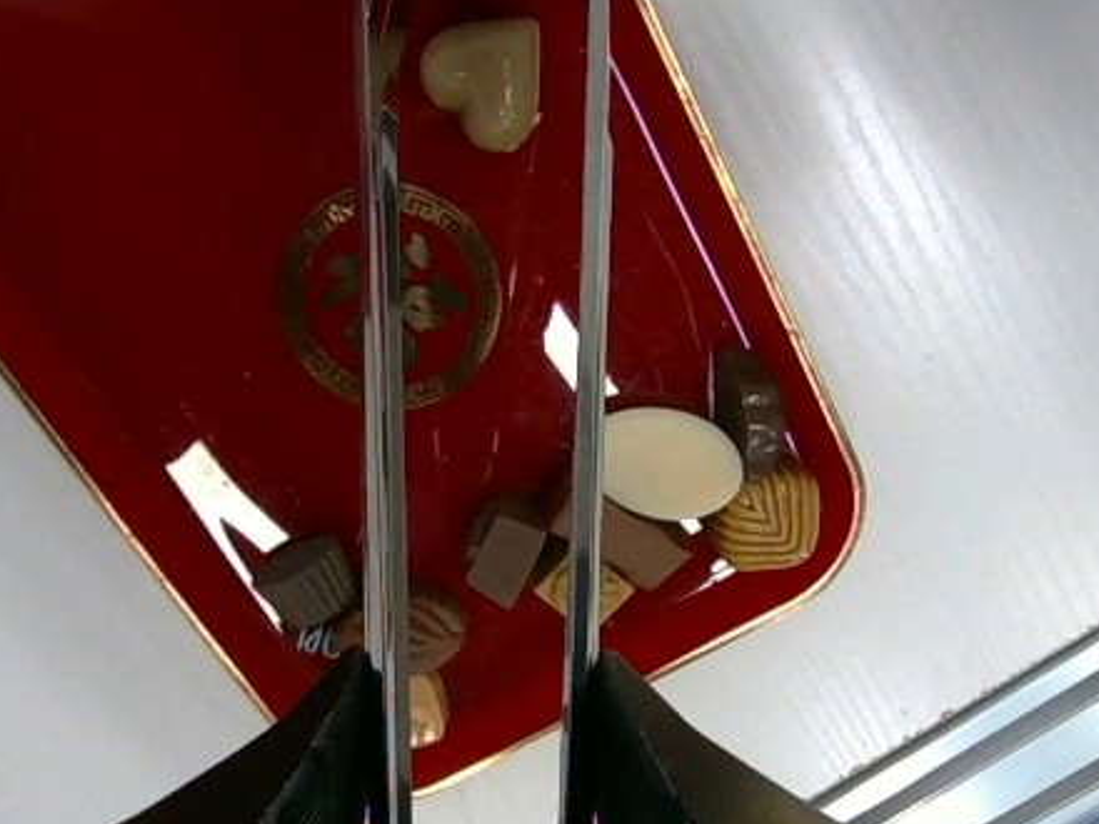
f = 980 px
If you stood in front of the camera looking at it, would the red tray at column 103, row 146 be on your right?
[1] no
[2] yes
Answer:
2
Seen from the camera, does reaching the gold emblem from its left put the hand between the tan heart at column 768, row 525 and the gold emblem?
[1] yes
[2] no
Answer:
2
